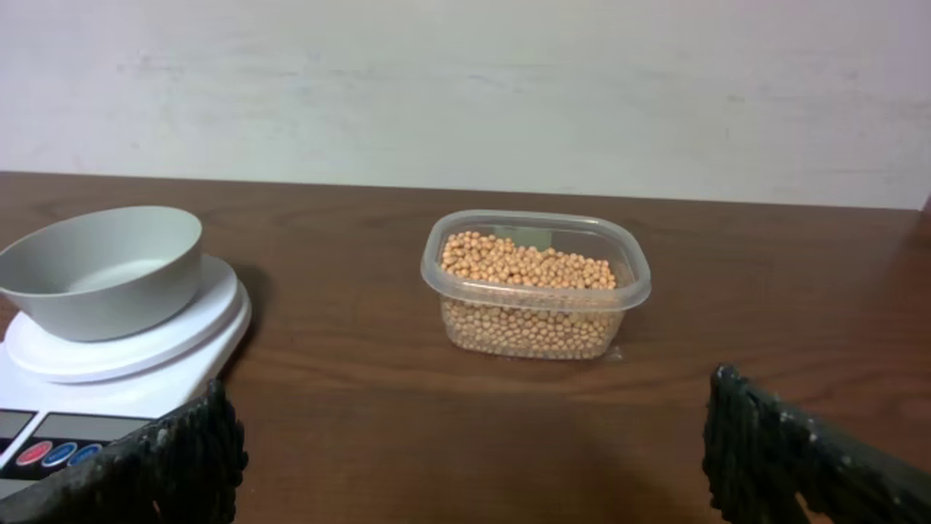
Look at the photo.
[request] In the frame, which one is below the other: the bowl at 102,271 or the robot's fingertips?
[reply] In the frame, the robot's fingertips are below the bowl at 102,271.
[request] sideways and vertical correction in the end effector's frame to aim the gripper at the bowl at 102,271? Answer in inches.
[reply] To line the gripper up with the bowl at 102,271 in its own frame, it should move 10.9 inches to the left and 3.4 inches down.
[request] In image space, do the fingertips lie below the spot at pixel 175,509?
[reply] No.
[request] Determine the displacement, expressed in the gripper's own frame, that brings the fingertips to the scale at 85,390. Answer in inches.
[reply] Go 9.2 inches to the left, 4.8 inches down and 6.1 inches forward.
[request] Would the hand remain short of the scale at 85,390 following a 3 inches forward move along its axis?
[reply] yes
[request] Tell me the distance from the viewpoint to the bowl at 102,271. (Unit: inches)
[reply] It's roughly 14.2 inches from the lens.
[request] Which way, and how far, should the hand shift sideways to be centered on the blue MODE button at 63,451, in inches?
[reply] Best guess: 8.6 inches to the left.
